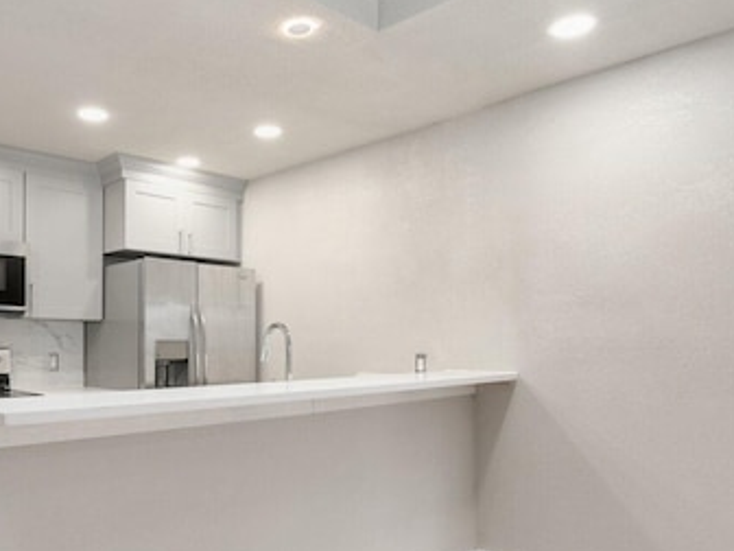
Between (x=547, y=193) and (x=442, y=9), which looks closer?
(x=442, y=9)

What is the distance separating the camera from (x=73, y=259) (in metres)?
4.12

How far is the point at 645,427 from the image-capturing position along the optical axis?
2.96 meters

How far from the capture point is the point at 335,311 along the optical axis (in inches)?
165

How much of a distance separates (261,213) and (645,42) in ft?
8.66

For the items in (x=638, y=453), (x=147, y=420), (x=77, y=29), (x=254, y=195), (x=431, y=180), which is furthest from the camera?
(x=254, y=195)

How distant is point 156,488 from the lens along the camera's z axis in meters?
1.84

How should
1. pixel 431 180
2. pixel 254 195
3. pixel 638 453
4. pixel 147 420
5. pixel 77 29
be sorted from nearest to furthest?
pixel 147 420 < pixel 77 29 < pixel 638 453 < pixel 431 180 < pixel 254 195

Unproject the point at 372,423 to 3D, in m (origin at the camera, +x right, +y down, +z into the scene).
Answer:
(0.01, 0.63, 2.73)

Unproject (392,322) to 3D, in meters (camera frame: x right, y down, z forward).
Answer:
(0.13, 0.29, 3.88)

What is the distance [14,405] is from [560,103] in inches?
110

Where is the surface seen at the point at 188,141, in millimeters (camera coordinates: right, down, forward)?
(-1094, -809, 3914)

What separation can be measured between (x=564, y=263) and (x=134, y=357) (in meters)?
2.57

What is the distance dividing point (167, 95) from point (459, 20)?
1418mm

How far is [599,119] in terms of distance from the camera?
3224mm

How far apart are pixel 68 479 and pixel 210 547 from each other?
588 mm

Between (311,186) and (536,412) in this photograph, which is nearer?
(536,412)

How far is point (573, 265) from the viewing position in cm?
322

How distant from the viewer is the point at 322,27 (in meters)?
2.63

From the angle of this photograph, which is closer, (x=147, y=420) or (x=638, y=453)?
(x=147, y=420)

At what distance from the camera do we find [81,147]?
3935 millimetres

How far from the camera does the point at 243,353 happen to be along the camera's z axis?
4.50 m

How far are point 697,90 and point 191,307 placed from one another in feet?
9.63
